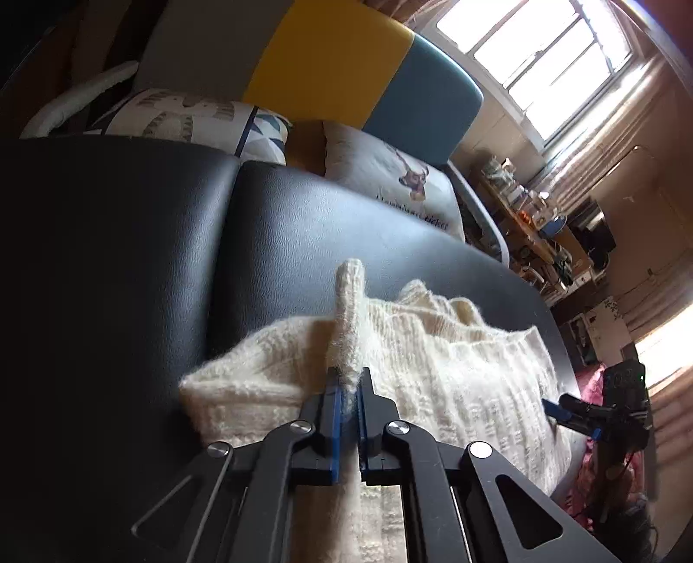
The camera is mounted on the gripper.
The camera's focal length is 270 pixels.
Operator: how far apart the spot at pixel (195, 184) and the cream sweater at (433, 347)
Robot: 10.1 inches
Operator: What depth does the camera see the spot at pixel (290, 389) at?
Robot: 4.9 inches
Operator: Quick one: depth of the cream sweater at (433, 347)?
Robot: 7.9 inches
